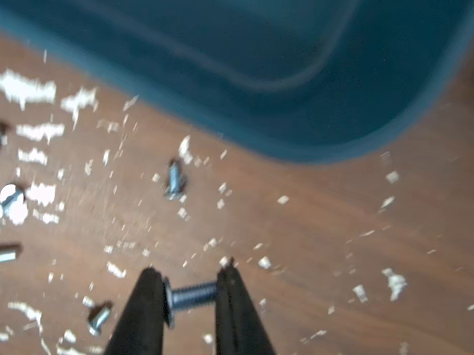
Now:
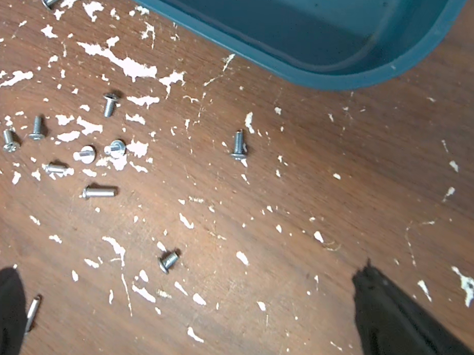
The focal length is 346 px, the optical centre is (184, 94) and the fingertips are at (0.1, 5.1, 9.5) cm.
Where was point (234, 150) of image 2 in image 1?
[168, 187]
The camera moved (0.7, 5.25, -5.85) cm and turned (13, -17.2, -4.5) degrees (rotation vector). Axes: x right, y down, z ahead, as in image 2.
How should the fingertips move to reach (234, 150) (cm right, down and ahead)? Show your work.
In image 1: (168, 187)
Lens distortion: small
Without the rotation = (168, 187) rotated by (-13, 17.2, 4.5) degrees = (266, 286)
Shift in y = 286 - 150 = 136 px
Pixels from centre = 286 - 94 = 192 px
Depth = (focal length · move down - pixels from centre · move ahead) / shift = (346 · 5.25 - 192 · (-5.85)) / 136 = (1816.5 - (-1123.2)) / 136 = 2939.7 / 136 = 21.6 cm
Right of the camera ≈ 3.1 cm
Down from the camera ≈ 3.2 cm
Offset = (right, down, depth) - fingertips = (3.1, 3.2, 21.6) - (0.1, 5.1, 9.5) = (3.0, -1.9, 12.1) cm
Is that point where the fingertips would close? no
